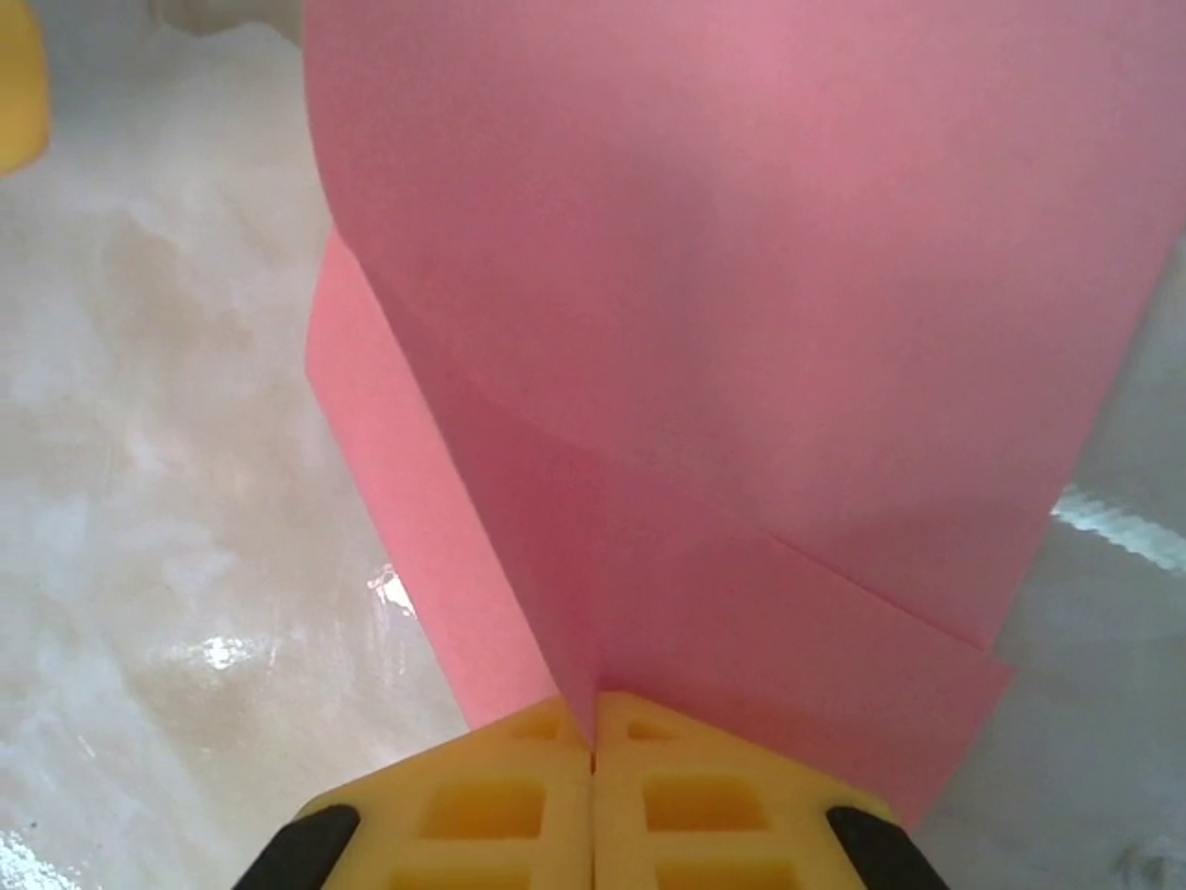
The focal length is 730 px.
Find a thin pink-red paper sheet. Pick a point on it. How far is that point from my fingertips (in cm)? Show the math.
Where the fingertips would meet: pixel (598, 728), depth ≈ 9.3 cm
Thin pink-red paper sheet: pixel (727, 314), depth ≈ 8.4 cm
Forward = object depth - fingertip depth = 8.4 - 9.3 = -0.9 cm
Right of the fingertips ≈ 1.5 cm
Down from the fingertips ≈ -5.1 cm
Distance = sqrt(forward^2 + right^2 + down^2) = sqrt((-0.9)^2 + 1.5^2 + (-5.1)^2) = 5.4 cm
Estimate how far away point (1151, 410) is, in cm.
7.3
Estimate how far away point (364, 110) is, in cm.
9.5
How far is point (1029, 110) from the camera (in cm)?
7.2
